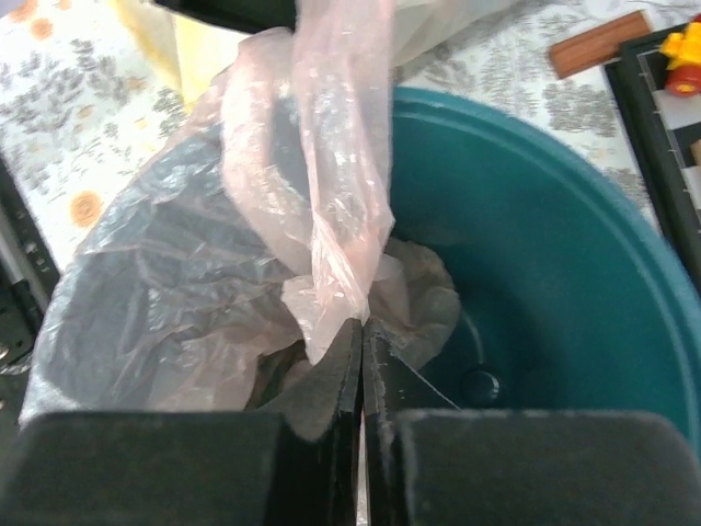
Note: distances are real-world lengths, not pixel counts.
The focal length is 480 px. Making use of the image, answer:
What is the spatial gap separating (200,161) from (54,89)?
18.26 inches

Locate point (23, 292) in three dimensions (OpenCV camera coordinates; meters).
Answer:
(-0.335, 0.030, 0.491)

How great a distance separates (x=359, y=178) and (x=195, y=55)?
23.8 cm

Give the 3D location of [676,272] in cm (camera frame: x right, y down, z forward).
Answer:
(10.7, 0.3, 15.1)

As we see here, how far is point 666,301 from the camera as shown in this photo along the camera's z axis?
0.503ft

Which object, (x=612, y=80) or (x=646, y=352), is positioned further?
(x=612, y=80)

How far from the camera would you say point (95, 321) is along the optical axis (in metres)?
0.190

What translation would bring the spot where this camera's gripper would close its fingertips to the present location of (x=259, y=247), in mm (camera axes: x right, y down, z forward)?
(-46, -27, 70)

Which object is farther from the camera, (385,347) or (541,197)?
(541,197)

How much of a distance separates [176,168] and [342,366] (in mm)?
120

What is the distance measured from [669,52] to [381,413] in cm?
44.2

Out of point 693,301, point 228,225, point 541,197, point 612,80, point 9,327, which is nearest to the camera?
point 693,301

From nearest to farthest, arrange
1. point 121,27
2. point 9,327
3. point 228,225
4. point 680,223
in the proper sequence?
point 228,225 < point 680,223 < point 9,327 < point 121,27

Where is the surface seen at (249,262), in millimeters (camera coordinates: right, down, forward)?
(-47, 0, 222)

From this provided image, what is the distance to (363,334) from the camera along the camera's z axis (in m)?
0.124

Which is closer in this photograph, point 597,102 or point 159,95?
point 597,102

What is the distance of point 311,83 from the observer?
0.151 meters

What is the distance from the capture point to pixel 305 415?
74 millimetres

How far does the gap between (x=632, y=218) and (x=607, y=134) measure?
0.326m

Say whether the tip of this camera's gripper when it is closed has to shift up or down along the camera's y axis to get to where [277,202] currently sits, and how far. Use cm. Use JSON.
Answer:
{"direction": "up", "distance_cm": 4.1}

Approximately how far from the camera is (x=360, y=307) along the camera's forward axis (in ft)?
0.469

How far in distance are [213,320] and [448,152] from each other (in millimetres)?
131

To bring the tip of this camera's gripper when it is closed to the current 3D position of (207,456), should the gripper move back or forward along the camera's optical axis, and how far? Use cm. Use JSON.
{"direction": "back", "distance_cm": 11.8}

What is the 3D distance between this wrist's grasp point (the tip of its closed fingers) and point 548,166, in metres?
0.088

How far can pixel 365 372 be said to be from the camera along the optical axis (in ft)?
0.323

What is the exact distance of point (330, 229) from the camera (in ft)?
0.476

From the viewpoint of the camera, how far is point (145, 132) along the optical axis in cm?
50.4
